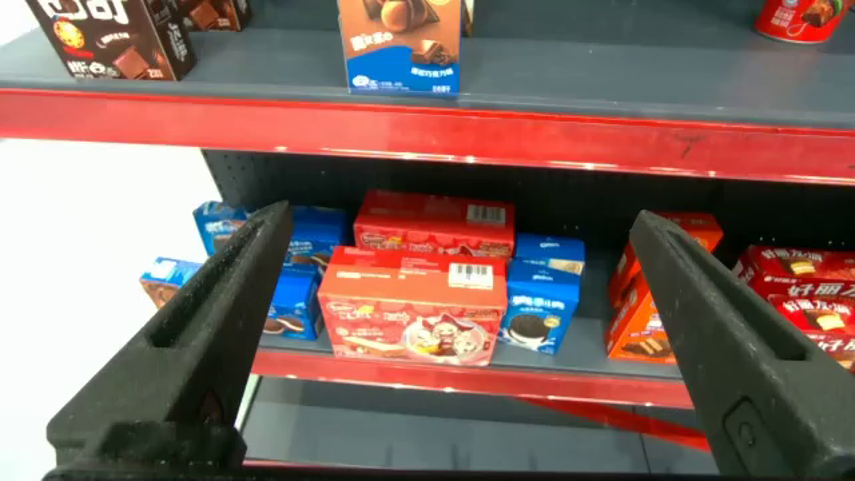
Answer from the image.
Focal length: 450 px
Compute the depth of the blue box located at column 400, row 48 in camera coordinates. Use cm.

About 31.8cm from the camera.

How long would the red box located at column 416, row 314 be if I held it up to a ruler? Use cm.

Maybe 22.5cm.

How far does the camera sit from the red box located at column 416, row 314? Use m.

The camera is 0.558m from the red box located at column 416, row 314.

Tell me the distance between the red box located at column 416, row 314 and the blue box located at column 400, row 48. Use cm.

That's roughly 32.9cm.

